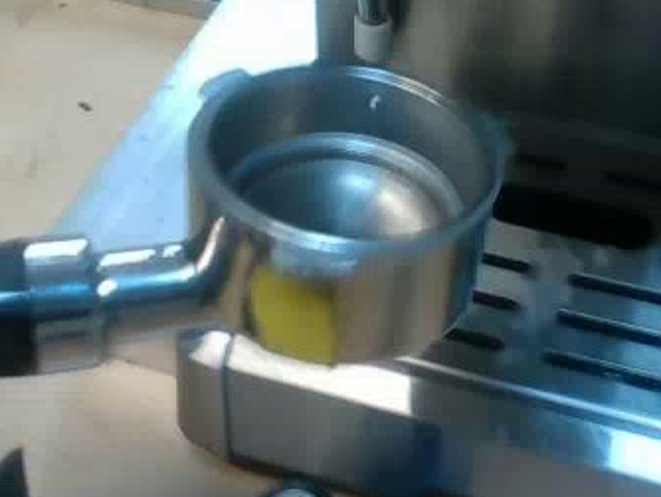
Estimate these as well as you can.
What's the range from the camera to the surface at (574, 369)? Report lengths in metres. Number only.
0.348
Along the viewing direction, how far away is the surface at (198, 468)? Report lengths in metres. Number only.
0.400
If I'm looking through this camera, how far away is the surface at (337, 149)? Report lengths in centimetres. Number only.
28.8
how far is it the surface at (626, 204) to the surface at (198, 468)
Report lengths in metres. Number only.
0.163
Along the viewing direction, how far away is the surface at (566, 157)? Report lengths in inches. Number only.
15.9
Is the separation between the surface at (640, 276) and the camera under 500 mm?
Yes.
